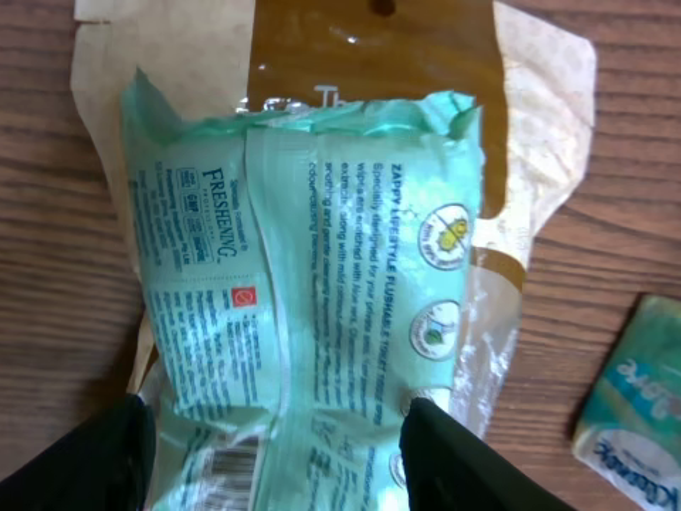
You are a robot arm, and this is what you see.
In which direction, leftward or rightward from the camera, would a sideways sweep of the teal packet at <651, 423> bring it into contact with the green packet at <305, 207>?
leftward

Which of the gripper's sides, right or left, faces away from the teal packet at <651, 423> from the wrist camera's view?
left

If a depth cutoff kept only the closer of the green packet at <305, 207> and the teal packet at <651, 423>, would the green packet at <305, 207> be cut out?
no

